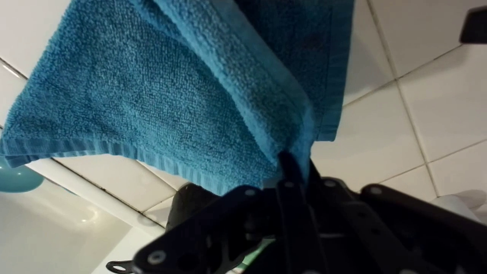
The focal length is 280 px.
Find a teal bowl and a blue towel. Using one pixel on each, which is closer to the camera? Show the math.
Teal bowl: pixel (21, 180), depth: about 49.6 cm
Blue towel: pixel (190, 86), depth: about 19.7 cm
Comparison: 19.7 < 49.6
Closer to the camera: blue towel
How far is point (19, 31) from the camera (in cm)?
17.9
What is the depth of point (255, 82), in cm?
15.9
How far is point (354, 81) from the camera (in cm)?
21.4
